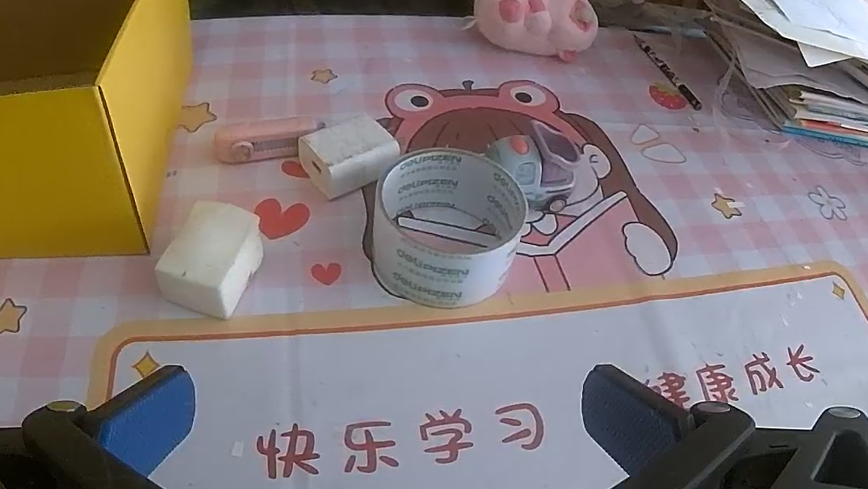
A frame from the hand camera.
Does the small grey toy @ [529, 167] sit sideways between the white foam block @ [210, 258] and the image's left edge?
no
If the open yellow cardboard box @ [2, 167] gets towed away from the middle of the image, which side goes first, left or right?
left
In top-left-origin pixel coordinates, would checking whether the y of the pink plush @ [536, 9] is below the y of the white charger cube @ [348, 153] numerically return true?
yes
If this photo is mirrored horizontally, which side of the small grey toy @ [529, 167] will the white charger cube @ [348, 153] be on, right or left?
right
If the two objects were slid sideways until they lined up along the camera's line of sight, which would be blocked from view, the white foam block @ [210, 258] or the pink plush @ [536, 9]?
the pink plush
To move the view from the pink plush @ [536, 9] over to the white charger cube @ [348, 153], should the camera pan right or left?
left
